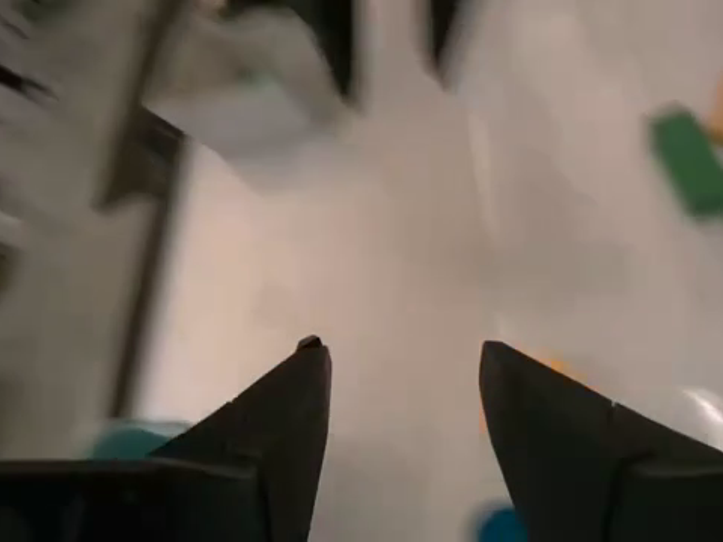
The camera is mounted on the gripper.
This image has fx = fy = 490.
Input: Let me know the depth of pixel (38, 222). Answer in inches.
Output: Close to 101.8 inches.
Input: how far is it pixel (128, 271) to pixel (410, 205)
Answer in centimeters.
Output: roughly 189.6 centimeters
